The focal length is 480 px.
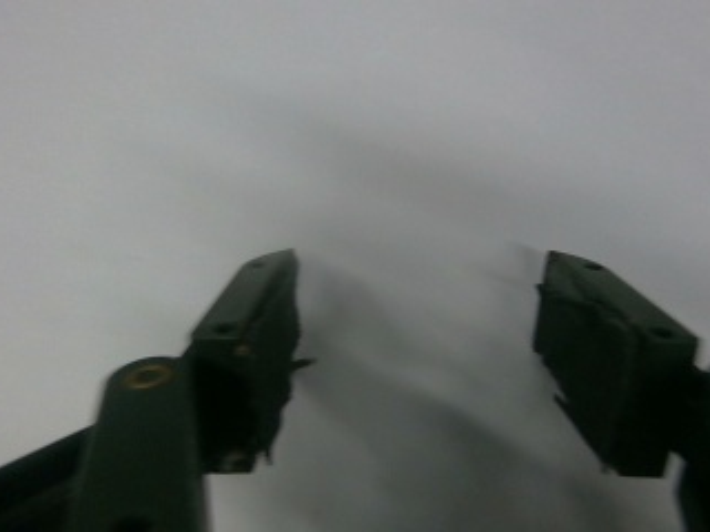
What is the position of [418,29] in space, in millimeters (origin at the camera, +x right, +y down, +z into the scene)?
(19, -69, 140)

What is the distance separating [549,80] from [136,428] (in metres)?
0.132

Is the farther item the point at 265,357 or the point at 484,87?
the point at 484,87

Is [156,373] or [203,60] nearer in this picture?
[156,373]

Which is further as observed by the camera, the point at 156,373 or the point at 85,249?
the point at 85,249

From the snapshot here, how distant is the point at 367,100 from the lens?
0.142 m

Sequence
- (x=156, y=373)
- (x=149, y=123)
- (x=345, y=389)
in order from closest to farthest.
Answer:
(x=156, y=373), (x=345, y=389), (x=149, y=123)

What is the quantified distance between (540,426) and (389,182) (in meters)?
0.076

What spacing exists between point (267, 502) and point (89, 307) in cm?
7.5

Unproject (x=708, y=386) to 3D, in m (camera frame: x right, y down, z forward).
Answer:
(0.047, 0.016, 0.062)

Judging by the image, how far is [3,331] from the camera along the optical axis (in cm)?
14.2

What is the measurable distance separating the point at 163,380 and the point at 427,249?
0.272 ft

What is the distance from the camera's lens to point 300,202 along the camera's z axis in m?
0.139

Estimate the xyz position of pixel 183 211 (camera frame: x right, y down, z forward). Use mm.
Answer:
(-50, -16, 142)

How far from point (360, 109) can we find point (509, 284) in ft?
0.216

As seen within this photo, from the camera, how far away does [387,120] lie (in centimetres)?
14.0

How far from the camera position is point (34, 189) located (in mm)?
149

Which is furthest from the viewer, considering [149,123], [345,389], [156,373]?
[149,123]

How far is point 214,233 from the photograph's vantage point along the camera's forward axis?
140 millimetres

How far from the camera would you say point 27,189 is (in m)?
0.149

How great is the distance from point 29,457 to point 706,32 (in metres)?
0.179

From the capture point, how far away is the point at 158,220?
5.61 inches

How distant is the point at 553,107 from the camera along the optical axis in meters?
0.133
